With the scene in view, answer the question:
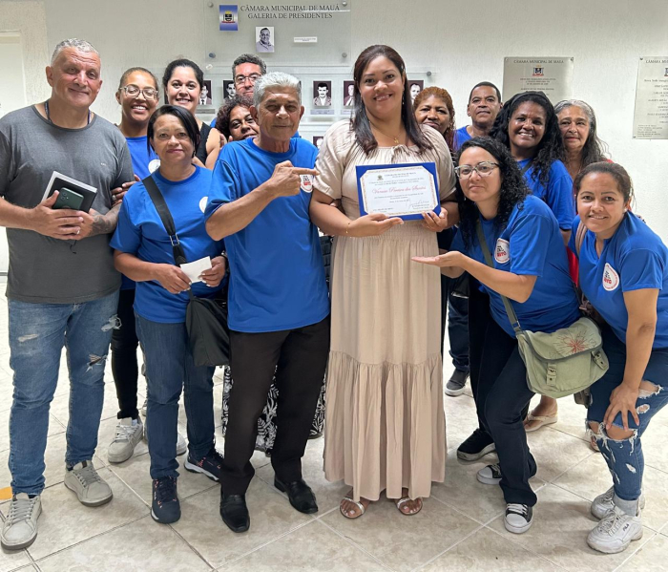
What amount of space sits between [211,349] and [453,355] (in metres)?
2.01

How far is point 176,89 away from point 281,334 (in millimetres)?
1568

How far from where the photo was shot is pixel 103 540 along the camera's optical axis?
2203 millimetres

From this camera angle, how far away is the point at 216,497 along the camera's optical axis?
2.47 meters

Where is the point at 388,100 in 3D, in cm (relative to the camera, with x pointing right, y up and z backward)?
(19, 65, -204)

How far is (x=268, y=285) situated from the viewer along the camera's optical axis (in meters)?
2.05

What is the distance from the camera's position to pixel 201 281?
6.93 feet

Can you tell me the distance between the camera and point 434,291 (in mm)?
2203

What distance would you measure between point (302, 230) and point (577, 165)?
1489mm

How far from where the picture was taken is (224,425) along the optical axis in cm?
293

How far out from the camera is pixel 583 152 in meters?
2.74

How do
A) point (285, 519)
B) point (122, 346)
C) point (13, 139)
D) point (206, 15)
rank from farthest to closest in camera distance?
point (206, 15)
point (122, 346)
point (285, 519)
point (13, 139)

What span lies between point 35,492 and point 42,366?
0.54 metres

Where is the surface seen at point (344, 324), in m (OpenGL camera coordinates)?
(0.04, -0.15, -2.22)

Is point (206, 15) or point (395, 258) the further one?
point (206, 15)

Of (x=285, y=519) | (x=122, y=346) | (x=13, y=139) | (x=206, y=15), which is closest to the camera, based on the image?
(x=13, y=139)

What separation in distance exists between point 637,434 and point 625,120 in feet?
13.7

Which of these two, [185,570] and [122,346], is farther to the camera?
[122,346]

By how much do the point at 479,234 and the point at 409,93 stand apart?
59 centimetres

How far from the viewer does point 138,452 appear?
2861 millimetres

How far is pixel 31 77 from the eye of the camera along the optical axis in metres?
5.40

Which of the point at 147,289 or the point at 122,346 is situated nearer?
the point at 147,289

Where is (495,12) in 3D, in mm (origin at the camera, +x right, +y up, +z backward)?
(1437, 2425, -5125)
